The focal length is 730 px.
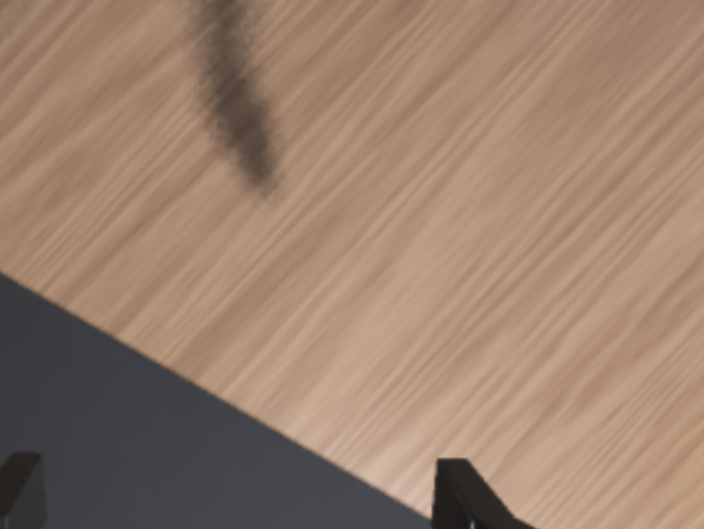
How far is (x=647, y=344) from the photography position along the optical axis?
0.225 m

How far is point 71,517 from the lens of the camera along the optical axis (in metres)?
0.183

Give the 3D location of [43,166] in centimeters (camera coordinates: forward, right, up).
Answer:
(17.7, -7.8, 2.5)

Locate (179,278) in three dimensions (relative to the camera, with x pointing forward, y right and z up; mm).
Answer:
(188, -45, -4)

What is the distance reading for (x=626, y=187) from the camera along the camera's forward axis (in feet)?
0.720

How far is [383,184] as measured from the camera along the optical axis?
201 millimetres

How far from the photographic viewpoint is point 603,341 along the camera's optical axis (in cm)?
22.1

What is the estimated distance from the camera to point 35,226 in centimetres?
17.7

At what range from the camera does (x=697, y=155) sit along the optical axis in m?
0.225

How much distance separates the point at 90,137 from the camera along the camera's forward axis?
0.179 metres

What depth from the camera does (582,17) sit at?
0.698 feet
